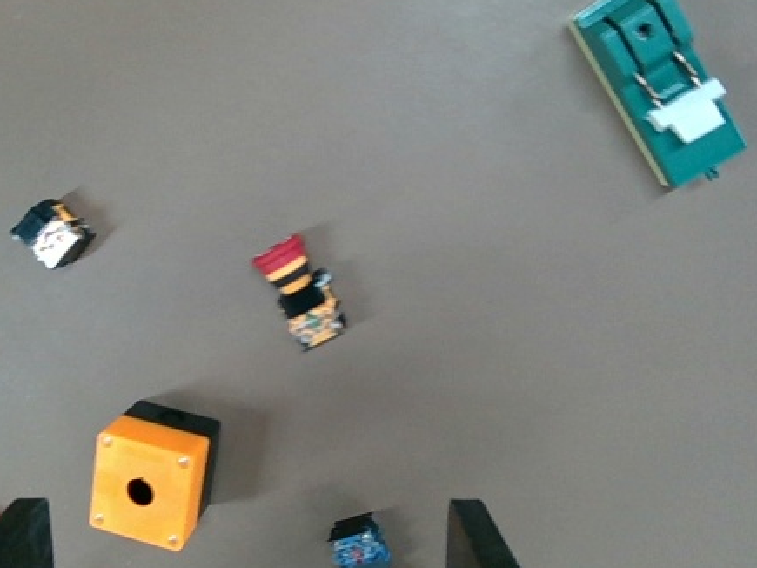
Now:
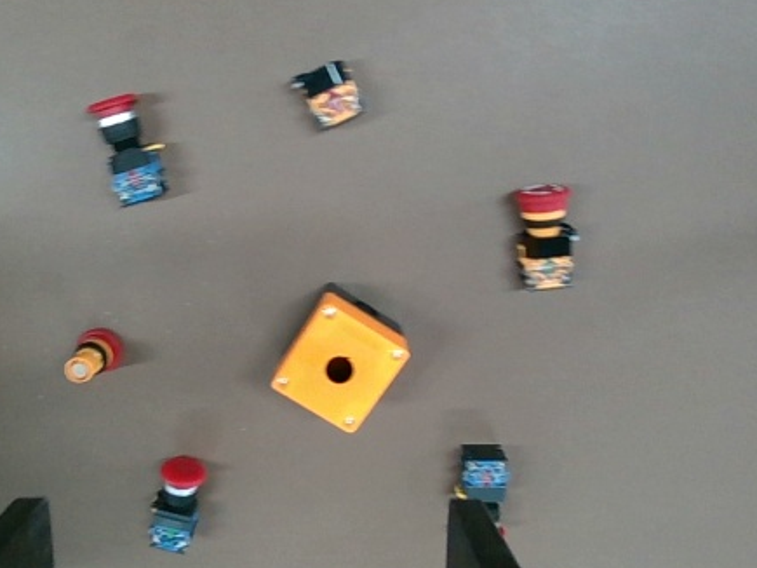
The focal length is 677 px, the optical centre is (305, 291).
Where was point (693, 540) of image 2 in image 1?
[641, 561]
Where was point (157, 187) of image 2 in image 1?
out of view
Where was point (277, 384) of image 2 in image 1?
[95, 521]
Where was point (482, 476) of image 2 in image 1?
[351, 554]
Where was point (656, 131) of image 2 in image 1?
[371, 143]
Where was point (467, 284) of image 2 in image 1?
[262, 360]
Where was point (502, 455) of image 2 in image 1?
[369, 525]
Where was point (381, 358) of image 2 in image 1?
[171, 469]
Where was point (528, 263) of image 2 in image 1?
[292, 324]
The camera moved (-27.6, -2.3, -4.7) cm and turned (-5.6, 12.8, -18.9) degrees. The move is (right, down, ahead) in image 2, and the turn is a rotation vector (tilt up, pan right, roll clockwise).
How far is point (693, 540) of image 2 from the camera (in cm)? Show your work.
Same point in image 1: (641, 561)
Lens distortion: small
With the camera's turn undone = (641, 561) rotated by (5.6, -12.8, 18.9) degrees = (381, 534)
Disparity in x = 381 - 693 = -312 px
Pixels from centre = 381 - 305 = 76 px
Depth = (focal length · move right - pixels from centre · move ahead) / disparity = (677 · (-27.6) - 76 · (-4.7)) / (-312) = (-18685.2 - (-357.2)) / (-312) = -18328 / (-312) = 58.7 cm
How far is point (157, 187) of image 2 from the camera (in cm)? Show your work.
Same point in image 1: out of view, so can't triangulate
Estimated depth ≈ 50.2 cm
